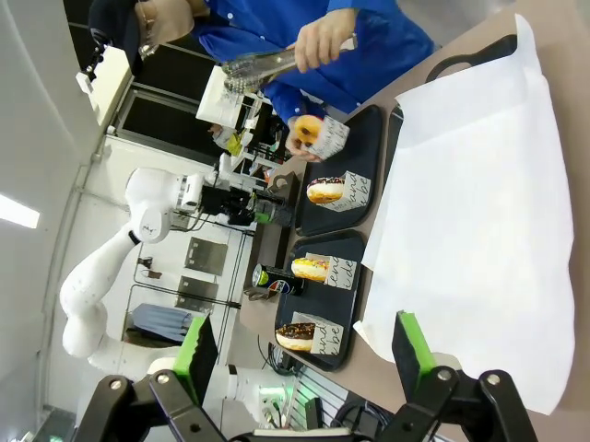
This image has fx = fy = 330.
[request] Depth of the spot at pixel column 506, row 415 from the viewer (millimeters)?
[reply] The depth is 67 mm.
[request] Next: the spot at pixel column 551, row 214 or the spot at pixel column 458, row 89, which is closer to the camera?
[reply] Closer: the spot at pixel column 551, row 214
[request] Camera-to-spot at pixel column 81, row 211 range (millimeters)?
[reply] 2965 mm, roughly.
